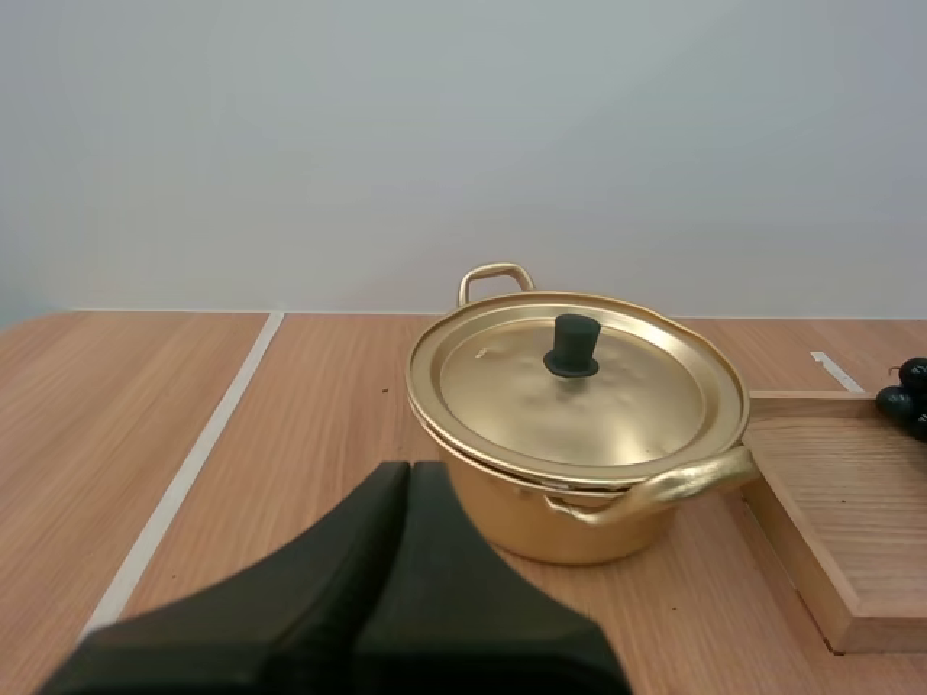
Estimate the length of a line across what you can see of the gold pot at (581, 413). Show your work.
True span ~ 18.7 cm
Edges: (488, 265), (660, 533)
Span in the image = sqrt((660 - 488)**2 + (533 - 265)**2) = 318 px
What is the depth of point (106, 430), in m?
0.348
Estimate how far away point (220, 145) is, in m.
0.420
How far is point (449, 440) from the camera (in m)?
0.243
